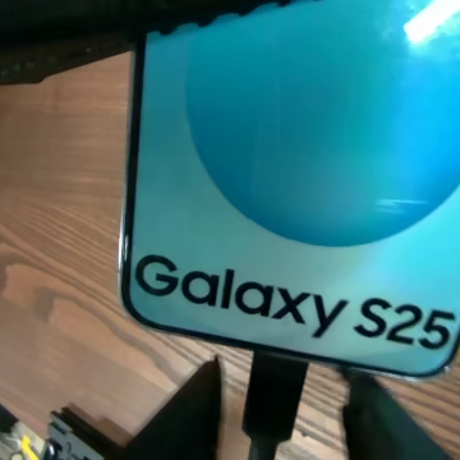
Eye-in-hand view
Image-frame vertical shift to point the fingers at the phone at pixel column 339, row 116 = up
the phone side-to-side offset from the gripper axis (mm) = 9 to the right
